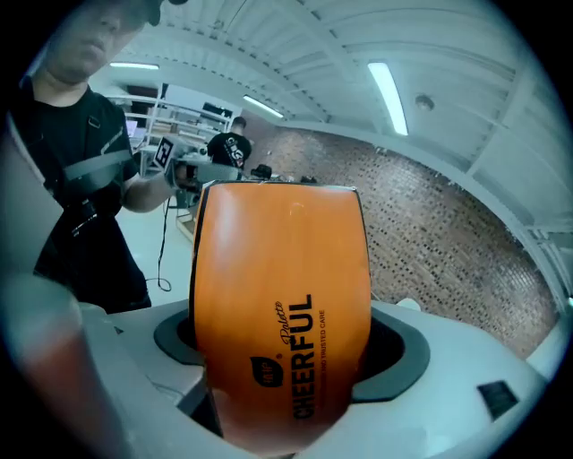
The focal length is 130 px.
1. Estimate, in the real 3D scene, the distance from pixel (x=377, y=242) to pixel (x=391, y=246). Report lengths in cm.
35.2
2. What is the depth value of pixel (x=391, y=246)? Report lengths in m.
2.599
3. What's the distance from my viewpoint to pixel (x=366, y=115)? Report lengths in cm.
247.2
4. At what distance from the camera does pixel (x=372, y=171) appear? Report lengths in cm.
288.6
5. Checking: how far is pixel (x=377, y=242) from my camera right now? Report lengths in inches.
112.3
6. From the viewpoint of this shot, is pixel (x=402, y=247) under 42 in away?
No.
